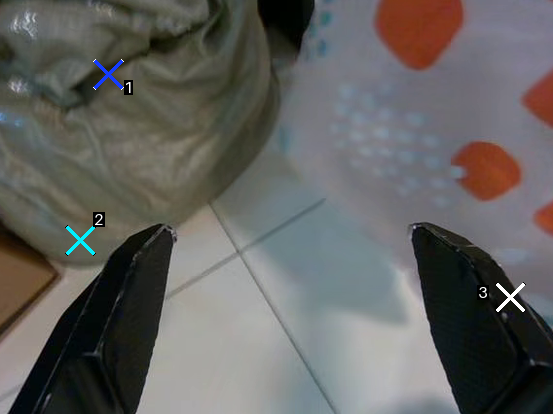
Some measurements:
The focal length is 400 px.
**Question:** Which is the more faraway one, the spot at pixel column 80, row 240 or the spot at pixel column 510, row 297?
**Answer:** the spot at pixel column 80, row 240

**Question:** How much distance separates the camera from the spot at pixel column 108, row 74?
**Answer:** Maybe 585 mm.

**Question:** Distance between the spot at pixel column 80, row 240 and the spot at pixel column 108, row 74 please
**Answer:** Estimated: 294 mm.

